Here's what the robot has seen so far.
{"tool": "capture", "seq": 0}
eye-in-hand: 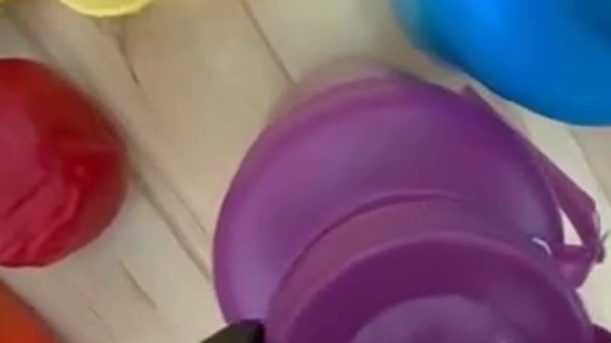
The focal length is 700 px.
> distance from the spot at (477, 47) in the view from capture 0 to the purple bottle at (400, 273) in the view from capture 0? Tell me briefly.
56 mm or so.
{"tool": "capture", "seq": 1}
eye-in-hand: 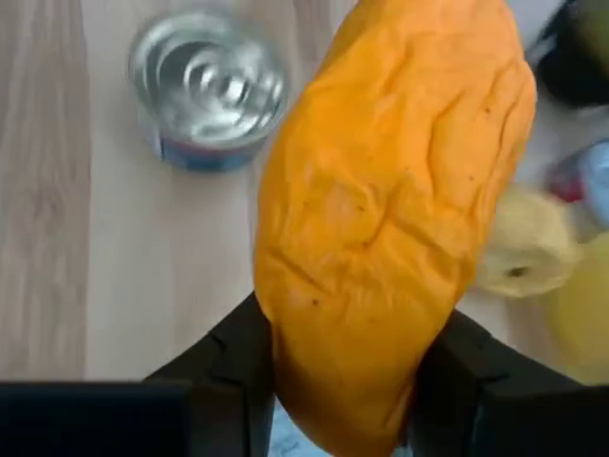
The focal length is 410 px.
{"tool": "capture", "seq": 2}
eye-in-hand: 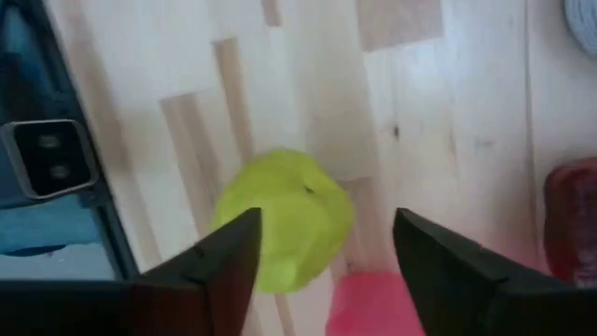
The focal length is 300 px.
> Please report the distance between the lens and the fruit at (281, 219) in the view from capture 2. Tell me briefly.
I'd estimate 141 mm.
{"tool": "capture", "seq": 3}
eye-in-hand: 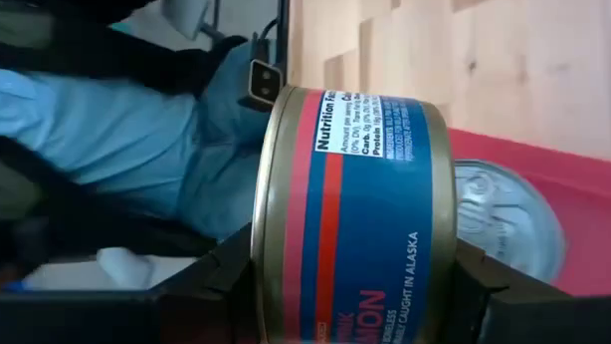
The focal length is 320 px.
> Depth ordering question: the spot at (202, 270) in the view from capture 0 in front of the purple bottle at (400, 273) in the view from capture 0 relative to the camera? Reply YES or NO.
NO.
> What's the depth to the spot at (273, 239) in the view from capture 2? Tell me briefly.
140 mm, roughly.
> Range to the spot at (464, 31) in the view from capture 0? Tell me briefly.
Roughly 132 mm.
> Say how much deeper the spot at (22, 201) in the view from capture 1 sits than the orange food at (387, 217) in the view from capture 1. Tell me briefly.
137 mm more distance.
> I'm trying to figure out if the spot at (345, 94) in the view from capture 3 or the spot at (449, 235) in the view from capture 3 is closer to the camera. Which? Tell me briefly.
The closer one is the spot at (449, 235) in the view from capture 3.
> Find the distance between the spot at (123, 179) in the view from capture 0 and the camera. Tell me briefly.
Approximately 247 mm.
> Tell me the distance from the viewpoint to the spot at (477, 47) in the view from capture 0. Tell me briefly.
Maybe 130 mm.
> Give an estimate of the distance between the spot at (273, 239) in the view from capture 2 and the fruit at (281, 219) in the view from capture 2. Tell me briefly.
They're about 10 mm apart.
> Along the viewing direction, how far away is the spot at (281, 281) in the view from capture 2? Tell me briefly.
That's 146 mm.
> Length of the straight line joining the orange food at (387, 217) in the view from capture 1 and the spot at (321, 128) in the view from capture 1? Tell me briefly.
Just about 21 mm.
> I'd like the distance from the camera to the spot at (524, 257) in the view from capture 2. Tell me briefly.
Estimated at 194 mm.
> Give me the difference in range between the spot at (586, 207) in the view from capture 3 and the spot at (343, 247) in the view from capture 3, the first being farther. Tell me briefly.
The spot at (586, 207) in the view from capture 3 is 122 mm farther back.
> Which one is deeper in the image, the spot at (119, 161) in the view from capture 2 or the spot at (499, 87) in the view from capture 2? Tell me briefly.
That's the spot at (119, 161) in the view from capture 2.
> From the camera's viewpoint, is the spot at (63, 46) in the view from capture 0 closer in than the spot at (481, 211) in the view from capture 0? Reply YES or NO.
NO.
